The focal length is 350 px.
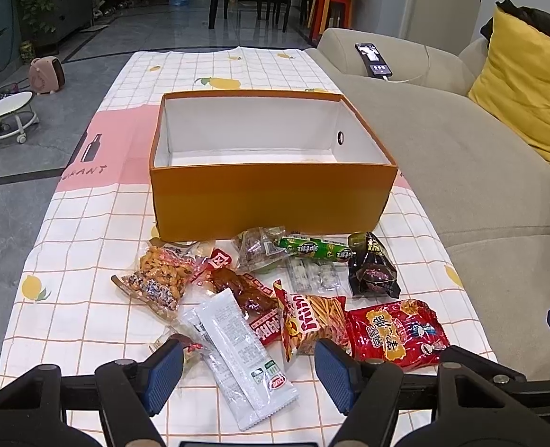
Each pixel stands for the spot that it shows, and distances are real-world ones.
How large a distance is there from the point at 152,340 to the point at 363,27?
2897 millimetres

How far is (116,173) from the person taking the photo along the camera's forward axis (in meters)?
0.528

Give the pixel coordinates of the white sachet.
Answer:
(242, 356)

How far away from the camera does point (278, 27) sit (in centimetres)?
322.4

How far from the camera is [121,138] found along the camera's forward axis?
607 mm

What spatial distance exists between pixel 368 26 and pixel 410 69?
5.663 ft

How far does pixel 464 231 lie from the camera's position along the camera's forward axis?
54.7 centimetres

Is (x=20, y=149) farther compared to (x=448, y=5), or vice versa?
(x=448, y=5)

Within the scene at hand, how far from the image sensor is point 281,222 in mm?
444

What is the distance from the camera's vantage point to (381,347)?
1.101 ft

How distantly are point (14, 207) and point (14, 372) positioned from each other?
39.38 inches

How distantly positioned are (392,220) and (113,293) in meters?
0.401

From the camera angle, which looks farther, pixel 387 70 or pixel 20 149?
pixel 20 149

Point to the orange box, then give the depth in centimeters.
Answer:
[271,202], 41.9 centimeters

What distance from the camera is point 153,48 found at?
2.425 meters

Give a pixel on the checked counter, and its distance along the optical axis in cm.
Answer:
[81, 254], 40.1 cm

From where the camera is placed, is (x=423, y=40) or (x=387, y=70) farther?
(x=423, y=40)

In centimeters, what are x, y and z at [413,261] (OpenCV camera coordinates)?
(19.3, 4.9, 46.1)

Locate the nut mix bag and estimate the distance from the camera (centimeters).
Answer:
[162,278], 37.1 centimeters

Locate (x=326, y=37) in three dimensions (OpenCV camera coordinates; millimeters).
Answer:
(201, -705, 1193)

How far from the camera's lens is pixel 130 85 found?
81.0 cm
